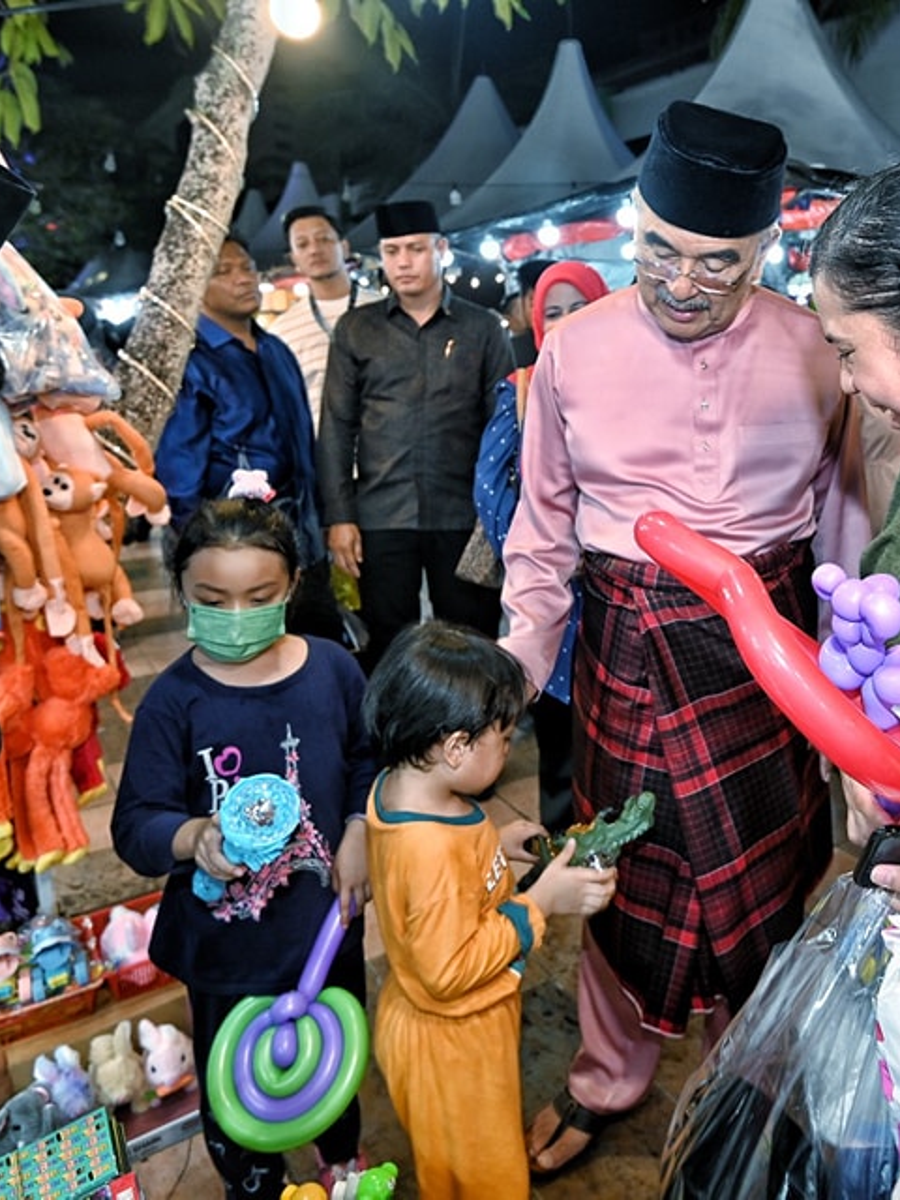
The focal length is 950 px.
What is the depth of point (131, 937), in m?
2.63
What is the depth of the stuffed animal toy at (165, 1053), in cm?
225.0
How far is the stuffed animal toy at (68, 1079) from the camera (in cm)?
211.5
